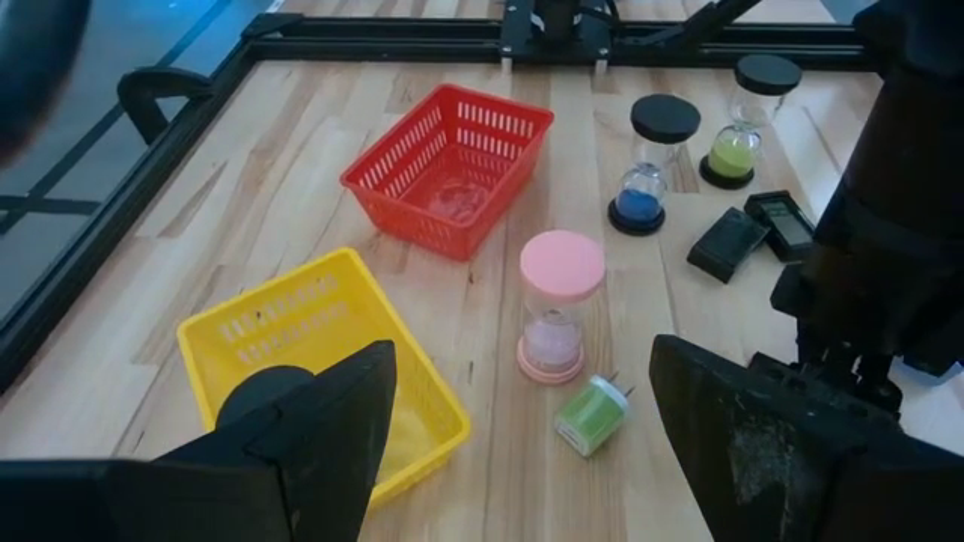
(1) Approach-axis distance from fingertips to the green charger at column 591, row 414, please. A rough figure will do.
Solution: 14 centimetres
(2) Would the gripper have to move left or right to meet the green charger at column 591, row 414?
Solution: right
